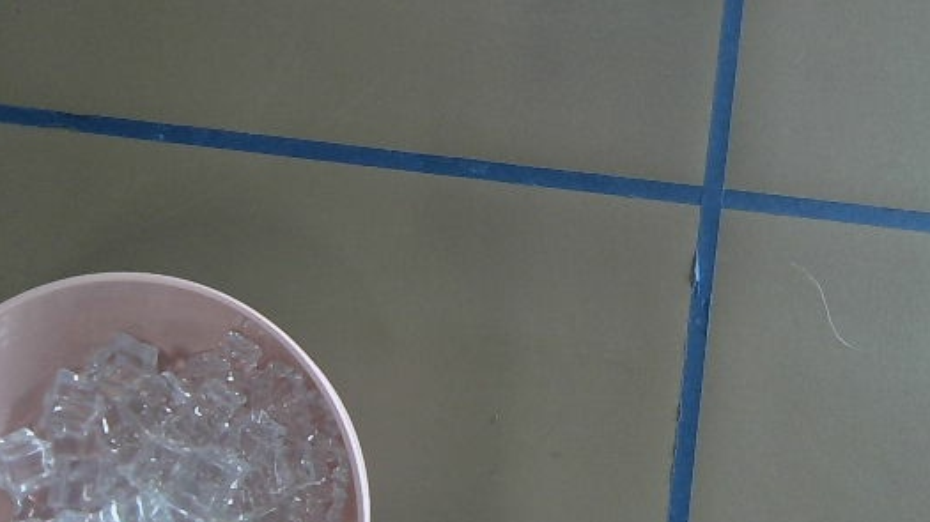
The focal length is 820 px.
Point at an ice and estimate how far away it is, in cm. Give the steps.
Pixel: (20, 459)
Edge pixels: (9, 435), (33, 488)
Span in pixels = sqrt((33 - 9)**2 + (488 - 435)**2) = 58 px
True span ~ 2.7 cm
Depth = focal length * true span / span in pixels = 820 * 2.7 / 58 = 38.2 cm
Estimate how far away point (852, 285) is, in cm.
41.4
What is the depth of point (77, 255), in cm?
42.7
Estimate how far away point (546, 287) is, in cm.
41.8
